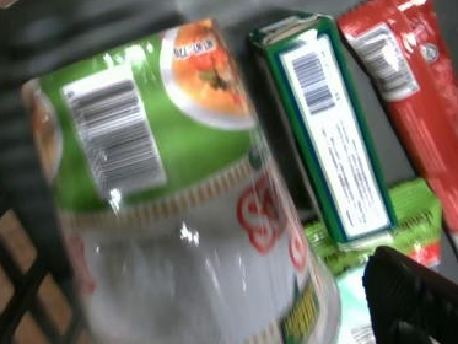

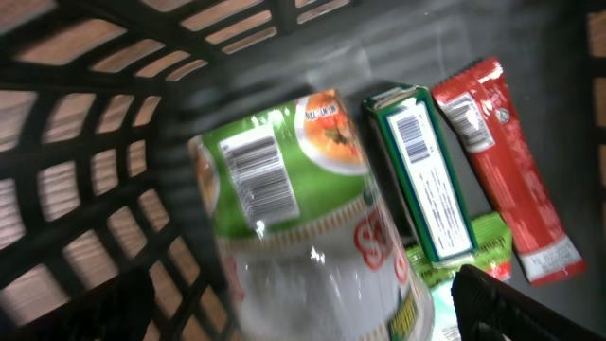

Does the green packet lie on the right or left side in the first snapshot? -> right
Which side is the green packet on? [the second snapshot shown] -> right
